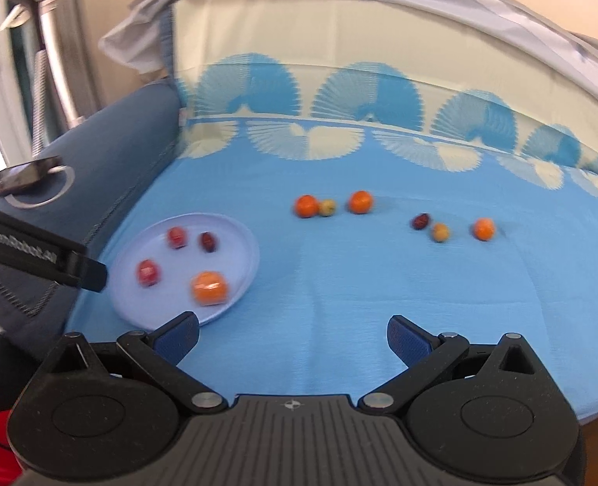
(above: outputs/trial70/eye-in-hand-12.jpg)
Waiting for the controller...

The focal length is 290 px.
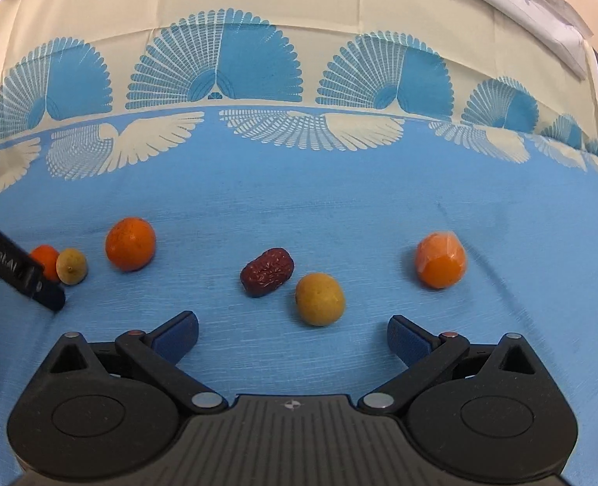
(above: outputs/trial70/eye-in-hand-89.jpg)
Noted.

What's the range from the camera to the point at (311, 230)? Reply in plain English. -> About 21.3 centimeters.
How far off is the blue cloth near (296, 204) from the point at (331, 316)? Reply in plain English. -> I'd say 11.8 centimeters.
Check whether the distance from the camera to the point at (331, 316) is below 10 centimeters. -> No
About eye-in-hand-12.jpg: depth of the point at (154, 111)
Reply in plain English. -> Depth: 54.0 centimeters.
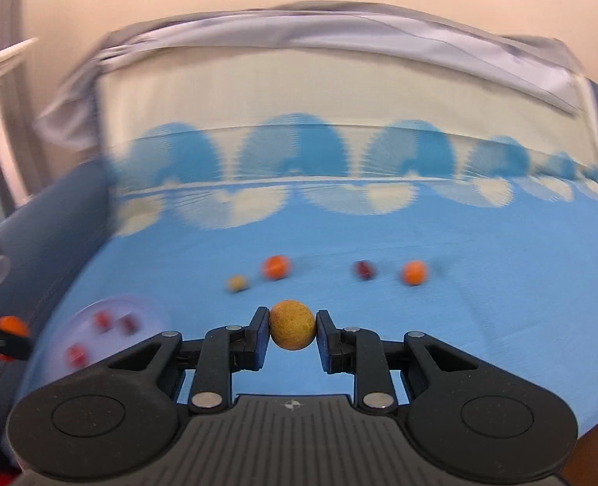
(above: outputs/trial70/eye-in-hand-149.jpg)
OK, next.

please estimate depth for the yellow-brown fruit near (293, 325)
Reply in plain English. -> Maybe 12.2 centimeters.
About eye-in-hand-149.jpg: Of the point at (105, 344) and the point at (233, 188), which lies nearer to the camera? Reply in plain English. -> The point at (105, 344) is in front.
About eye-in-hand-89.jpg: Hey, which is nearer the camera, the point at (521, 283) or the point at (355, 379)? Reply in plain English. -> Looks like the point at (355, 379).
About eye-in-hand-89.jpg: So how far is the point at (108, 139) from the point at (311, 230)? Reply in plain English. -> roughly 35.5 centimeters
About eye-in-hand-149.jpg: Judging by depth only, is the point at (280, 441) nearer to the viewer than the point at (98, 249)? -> Yes
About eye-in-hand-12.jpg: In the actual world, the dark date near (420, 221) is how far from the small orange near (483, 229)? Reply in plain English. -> My estimate is 11.0 centimeters.
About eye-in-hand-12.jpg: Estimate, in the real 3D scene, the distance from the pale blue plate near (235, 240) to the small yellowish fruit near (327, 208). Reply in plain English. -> About 15.2 centimeters apart.
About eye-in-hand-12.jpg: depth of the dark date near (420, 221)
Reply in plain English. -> The depth is 42.1 centimeters.
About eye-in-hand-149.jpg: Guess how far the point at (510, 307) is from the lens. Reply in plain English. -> 34.3 centimeters or so.
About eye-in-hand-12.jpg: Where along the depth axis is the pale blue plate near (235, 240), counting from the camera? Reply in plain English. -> The camera is 39.6 centimeters from the pale blue plate near (235, 240).
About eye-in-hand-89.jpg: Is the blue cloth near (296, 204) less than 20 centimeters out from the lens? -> No
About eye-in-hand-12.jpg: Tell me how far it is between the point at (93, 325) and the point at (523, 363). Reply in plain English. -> Best guess: 40.8 centimeters.
